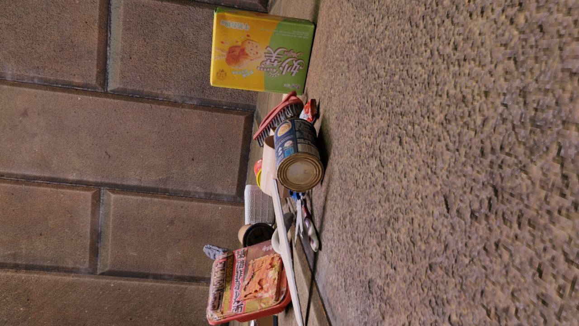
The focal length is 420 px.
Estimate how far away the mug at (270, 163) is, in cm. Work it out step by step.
Edges: (272, 128), (286, 197)
Physical size parallel to the image plane ~ 14.5 cm
Size in the image = sqrt((286 - 272)**2 + (197 - 128)**2) = 70 px
Depth = focal length * physical size / size in the image = 420 * 14.5 / 70 = 87.0 cm
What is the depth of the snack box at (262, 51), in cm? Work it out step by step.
Edges: (211, 46), (309, 57)
Physical size parallel to the image plane ~ 21.4 cm
Size in the image = sqrt((309 - 211)**2 + (57 - 46)**2) = 99 px
Depth = focal length * physical size / size in the image = 420 * 21.4 / 99 = 90.8 cm
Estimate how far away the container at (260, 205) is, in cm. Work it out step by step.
Edges: (254, 185), (254, 223)
Physical size parallel to the image plane ~ 11.3 cm
Size in the image = 223 - 185 = 38 px
Depth = focal length * physical size / size in the image = 420 * 11.3 / 38 = 124.9 cm
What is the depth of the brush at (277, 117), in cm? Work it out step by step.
Edges: (256, 140), (299, 98)
Physical size parallel to the image plane ~ 13.3 cm
Size in the image = sqrt((299 - 256)**2 + (140 - 98)**2) = 60 px
Depth = focal length * physical size / size in the image = 420 * 13.3 / 60 = 93.1 cm
